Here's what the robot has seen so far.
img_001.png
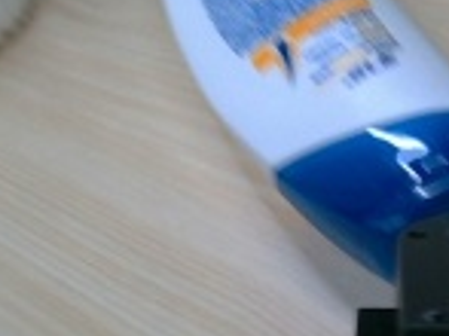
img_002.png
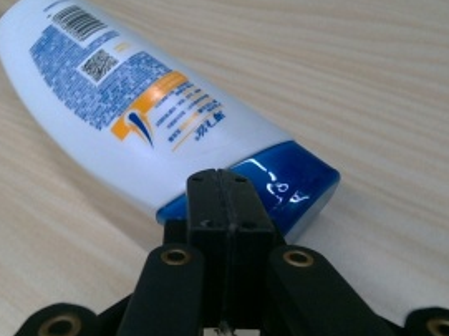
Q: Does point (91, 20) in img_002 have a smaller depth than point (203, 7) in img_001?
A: yes
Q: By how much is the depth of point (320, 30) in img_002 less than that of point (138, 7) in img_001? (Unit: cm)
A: 6.8 cm
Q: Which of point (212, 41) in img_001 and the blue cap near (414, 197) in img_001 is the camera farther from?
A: point (212, 41) in img_001
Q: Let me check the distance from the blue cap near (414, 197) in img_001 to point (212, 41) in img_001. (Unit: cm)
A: 8.1 cm
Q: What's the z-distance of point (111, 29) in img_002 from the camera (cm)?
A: 14.5 cm
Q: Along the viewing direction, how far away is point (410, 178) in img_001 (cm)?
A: 14.1 cm
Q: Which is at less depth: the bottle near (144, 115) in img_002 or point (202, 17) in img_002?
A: the bottle near (144, 115) in img_002
